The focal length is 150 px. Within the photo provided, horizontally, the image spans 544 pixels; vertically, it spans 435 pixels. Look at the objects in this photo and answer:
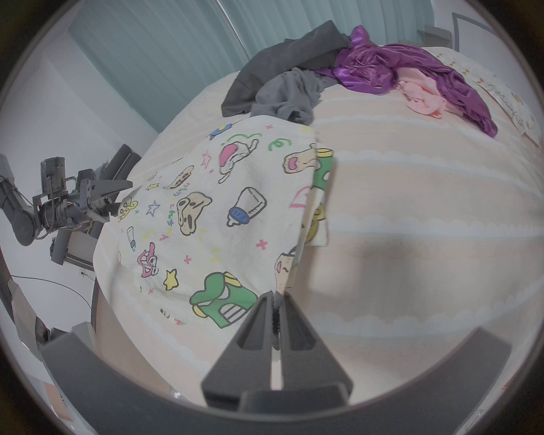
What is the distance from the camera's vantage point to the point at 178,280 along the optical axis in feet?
0.332

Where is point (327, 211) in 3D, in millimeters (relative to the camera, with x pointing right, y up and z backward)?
(49, 6, -122)

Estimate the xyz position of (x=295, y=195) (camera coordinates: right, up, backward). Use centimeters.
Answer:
(1.6, 1.6, -9.9)

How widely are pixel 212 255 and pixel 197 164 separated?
11.6cm

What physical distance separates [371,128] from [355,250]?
0.156 metres

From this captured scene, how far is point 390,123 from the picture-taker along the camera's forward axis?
0.451 feet

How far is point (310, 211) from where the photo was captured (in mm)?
99

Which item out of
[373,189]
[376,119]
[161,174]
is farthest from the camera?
[161,174]

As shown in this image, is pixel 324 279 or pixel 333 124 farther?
pixel 333 124

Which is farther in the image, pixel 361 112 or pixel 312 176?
pixel 361 112

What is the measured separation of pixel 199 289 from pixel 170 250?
49 mm

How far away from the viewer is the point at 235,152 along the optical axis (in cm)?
13.0

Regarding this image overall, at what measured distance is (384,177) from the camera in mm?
114

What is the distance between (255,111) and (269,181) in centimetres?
12.8

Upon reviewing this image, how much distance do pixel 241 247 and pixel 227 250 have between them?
1.2 centimetres

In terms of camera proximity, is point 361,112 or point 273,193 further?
point 361,112

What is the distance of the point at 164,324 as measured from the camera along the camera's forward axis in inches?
4.91

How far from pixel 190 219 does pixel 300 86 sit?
24.3 cm

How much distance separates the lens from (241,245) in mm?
97

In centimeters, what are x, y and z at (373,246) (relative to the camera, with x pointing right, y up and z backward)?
(7.7, -2.2, -9.6)

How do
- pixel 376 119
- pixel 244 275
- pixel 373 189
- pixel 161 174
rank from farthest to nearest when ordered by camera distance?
1. pixel 161 174
2. pixel 376 119
3. pixel 373 189
4. pixel 244 275

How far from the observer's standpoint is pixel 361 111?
163 mm

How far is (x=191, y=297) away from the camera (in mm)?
92
